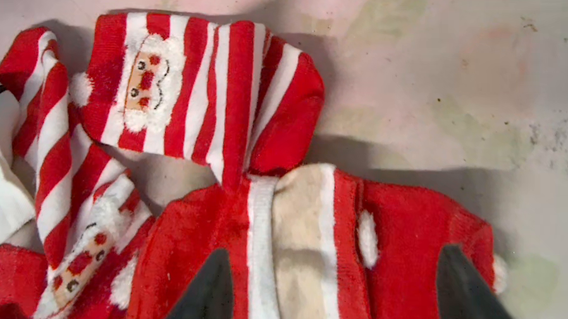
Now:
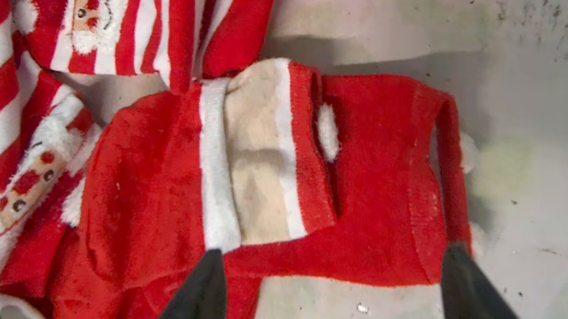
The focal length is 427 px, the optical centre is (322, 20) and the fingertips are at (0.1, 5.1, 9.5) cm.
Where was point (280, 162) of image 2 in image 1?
[321, 265]
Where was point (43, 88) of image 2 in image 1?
[93, 160]
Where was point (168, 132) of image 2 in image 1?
[214, 221]
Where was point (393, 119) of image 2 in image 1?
[430, 232]
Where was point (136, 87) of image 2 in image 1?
[181, 168]
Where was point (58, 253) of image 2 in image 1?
out of view
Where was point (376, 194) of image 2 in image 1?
[410, 303]
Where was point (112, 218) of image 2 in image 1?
[161, 307]
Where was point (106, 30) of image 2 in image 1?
[156, 110]
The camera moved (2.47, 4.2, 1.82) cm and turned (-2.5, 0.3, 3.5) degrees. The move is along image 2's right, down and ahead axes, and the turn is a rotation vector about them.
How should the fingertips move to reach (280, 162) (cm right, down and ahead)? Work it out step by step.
Same point in image 1: (321, 265)
Lens distortion: small, but non-square pixels can throw off triangulation
Depth by eye ~ 19.2 cm
Right of the camera ~ -1.9 cm
Down from the camera ~ 5.9 cm
Offset = (right, down, depth) - fingertips = (-1.9, 5.9, 19.2) - (0.1, 5.1, 9.5) = (-2.0, 0.8, 9.7) cm
Would the fingertips close on that exact spot? no
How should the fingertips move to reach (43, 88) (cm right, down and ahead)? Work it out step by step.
Same point in image 1: (93, 160)
Lens distortion: small, but non-square pixels can throw off triangulation
Depth by eye ~ 25.1 cm
Right of the camera ~ -16.4 cm
Down from the camera ~ 3.7 cm
Offset = (right, down, depth) - fingertips = (-16.4, 3.7, 25.1) - (0.1, 5.1, 9.5) = (-16.5, -1.4, 15.6) cm
Would the fingertips close on that exact spot? no
